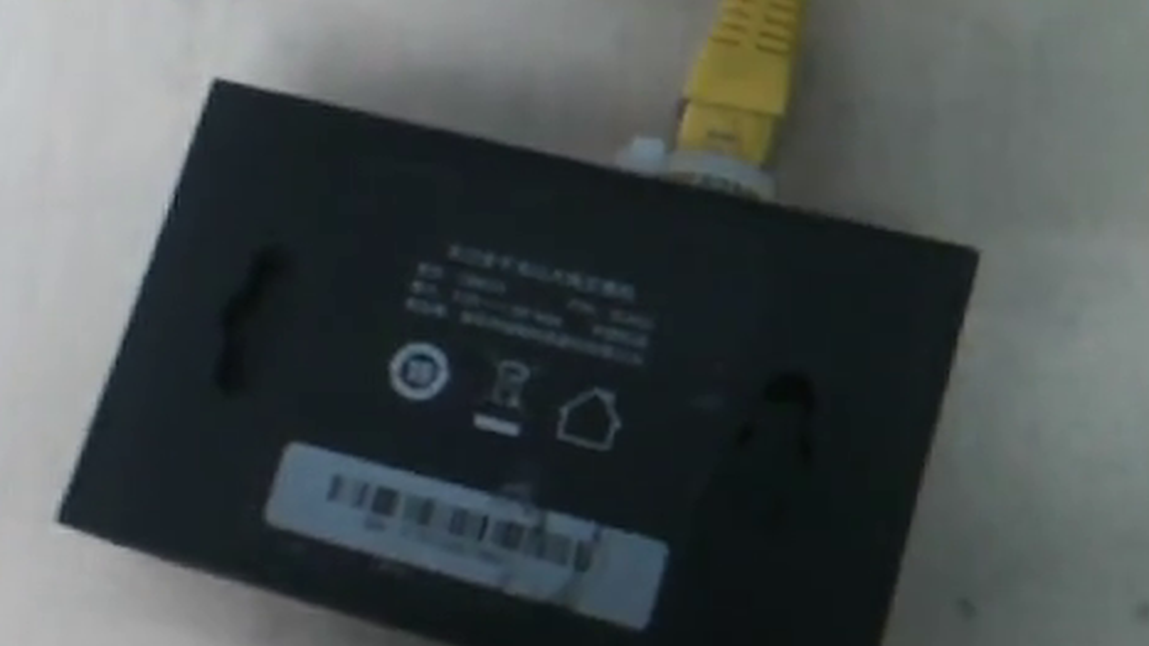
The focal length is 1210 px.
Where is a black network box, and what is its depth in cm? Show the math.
Position in the image: (588, 425)
Edge pixels: (136, 308), (913, 505)
Size in the image = sqrt((913 - 136)^2 + (505 - 308)^2) = 802 px
True size: about 8.0 cm
Distance from the camera = focal length * true size / size in the image = 1210 * 8.0 / 802 = 12.1 cm
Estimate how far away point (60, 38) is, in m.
0.161
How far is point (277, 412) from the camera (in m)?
0.123
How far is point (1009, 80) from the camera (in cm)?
14.6
